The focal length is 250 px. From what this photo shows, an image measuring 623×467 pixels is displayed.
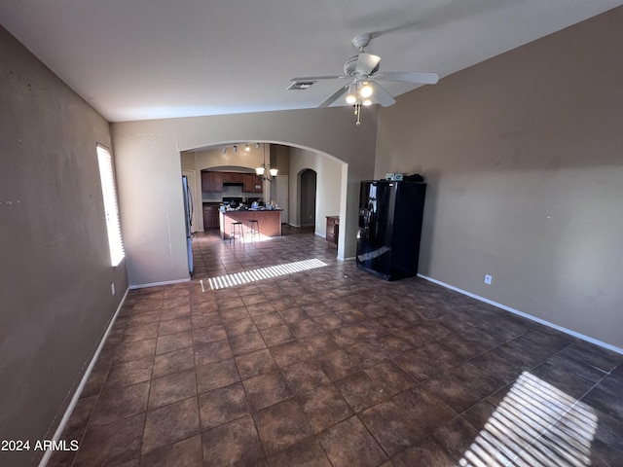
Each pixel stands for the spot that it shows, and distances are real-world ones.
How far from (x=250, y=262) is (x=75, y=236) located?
11.2 ft

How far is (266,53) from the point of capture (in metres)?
2.21

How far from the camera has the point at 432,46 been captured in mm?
2750

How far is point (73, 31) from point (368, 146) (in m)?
4.60

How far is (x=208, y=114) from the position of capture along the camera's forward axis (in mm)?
3820

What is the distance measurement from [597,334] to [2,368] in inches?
185

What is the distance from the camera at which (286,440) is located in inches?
63.4

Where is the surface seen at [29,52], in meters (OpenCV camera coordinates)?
(-1.79, -1.15, 1.61)

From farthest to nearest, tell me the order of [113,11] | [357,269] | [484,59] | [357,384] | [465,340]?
[357,269] > [484,59] > [465,340] > [357,384] > [113,11]

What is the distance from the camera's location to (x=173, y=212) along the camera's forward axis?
3.93 m

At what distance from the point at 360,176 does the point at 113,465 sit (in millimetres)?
5048

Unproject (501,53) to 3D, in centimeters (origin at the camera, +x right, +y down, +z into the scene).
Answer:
(240, -228, 321)

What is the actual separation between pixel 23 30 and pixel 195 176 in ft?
24.8

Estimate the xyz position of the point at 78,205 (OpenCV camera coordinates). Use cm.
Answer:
(-205, -24, 223)

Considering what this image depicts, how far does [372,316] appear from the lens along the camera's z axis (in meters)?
3.18

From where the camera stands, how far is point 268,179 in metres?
9.49

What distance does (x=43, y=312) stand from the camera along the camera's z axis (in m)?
1.57

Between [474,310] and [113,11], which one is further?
[474,310]

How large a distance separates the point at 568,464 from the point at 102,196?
4571 millimetres

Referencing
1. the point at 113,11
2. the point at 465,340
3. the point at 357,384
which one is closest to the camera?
the point at 113,11

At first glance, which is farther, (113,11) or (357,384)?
(357,384)

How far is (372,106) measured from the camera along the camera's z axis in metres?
5.11
